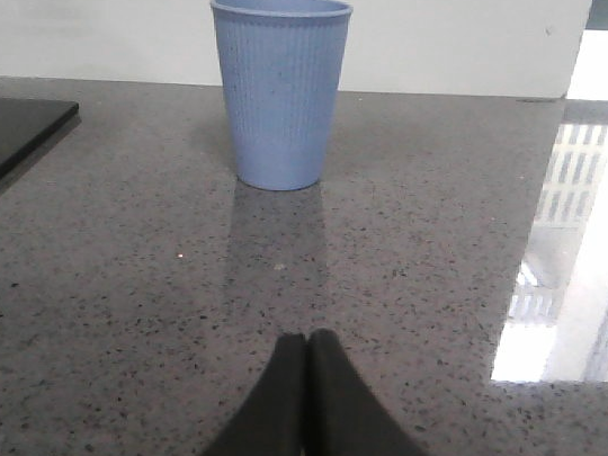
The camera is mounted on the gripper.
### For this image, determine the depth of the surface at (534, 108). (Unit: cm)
54.6 centimetres.

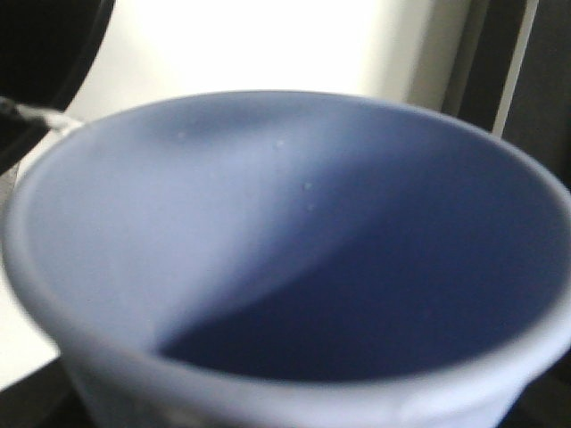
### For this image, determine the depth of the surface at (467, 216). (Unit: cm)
8.8 centimetres.

